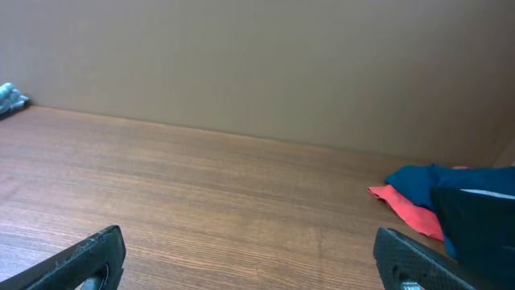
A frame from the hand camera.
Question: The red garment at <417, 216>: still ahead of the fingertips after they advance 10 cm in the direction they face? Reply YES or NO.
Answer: YES.

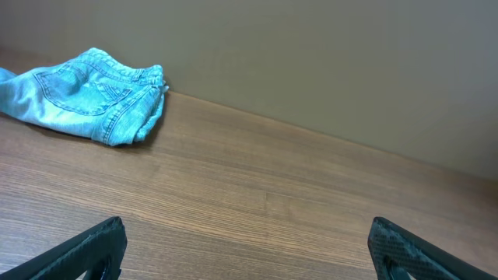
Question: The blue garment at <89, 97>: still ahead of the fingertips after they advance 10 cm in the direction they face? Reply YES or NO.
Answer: YES.

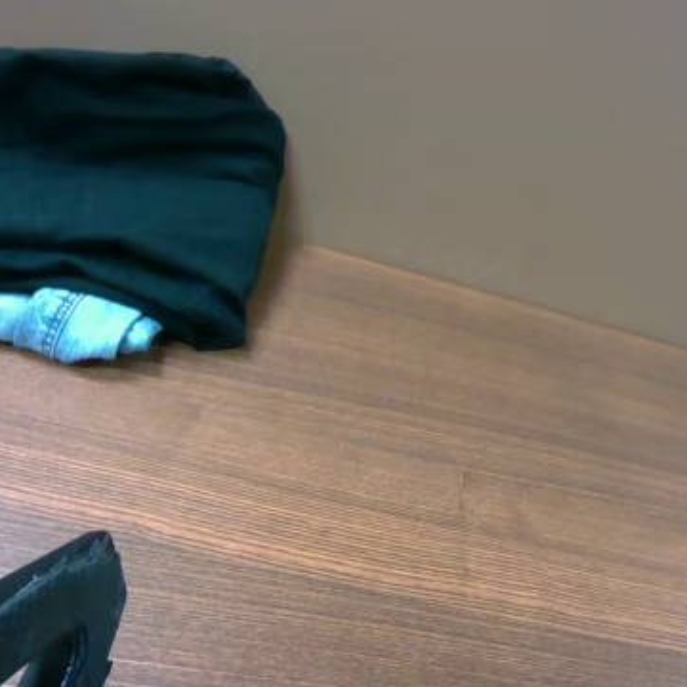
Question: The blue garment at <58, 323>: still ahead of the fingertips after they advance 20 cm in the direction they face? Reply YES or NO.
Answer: YES.

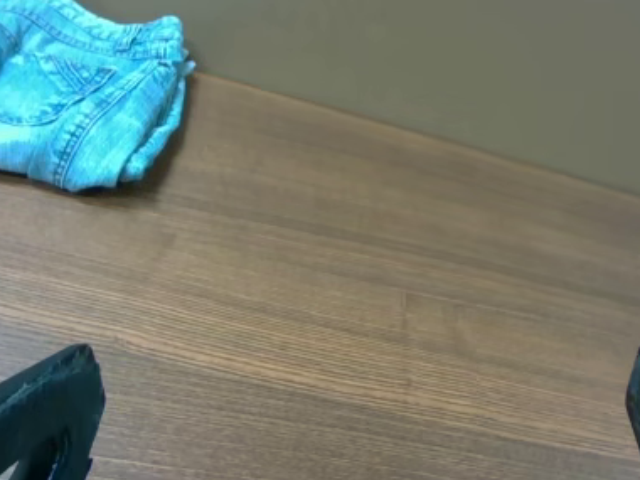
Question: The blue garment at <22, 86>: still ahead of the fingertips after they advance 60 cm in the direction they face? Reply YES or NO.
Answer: NO.

